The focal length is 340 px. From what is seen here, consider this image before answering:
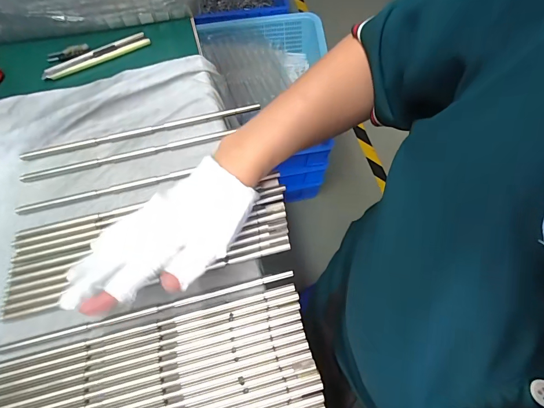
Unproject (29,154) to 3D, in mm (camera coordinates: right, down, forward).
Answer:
(-252, -52, 357)

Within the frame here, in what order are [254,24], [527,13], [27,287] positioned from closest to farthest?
[527,13], [27,287], [254,24]

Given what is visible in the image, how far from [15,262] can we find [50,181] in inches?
3.30

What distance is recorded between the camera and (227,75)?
0.76 meters

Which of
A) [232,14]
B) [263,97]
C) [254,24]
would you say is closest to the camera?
[263,97]

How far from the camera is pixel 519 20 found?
0.523ft

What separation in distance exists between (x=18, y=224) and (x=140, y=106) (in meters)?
0.17

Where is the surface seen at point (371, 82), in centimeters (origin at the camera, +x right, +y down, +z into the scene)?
(8.8, -10.8, 30.5)

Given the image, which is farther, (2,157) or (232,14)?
(232,14)

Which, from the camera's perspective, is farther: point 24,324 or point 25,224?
point 25,224

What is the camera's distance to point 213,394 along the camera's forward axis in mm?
275

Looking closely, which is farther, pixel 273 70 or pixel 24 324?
pixel 273 70

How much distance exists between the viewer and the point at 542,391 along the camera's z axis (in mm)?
148

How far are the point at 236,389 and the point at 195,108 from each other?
0.939ft

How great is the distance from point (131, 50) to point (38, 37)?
0.11 metres

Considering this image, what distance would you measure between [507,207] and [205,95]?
32.6 centimetres

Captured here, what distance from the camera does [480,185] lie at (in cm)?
17.7

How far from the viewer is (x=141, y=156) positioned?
1.194 feet

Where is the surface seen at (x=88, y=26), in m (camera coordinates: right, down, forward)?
(-0.225, -0.217, 0.421)

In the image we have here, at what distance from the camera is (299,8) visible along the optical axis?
147.8 cm

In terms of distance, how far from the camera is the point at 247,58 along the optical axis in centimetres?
78.8

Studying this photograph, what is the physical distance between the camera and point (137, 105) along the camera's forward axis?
0.39 meters

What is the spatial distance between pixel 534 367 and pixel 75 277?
0.29m
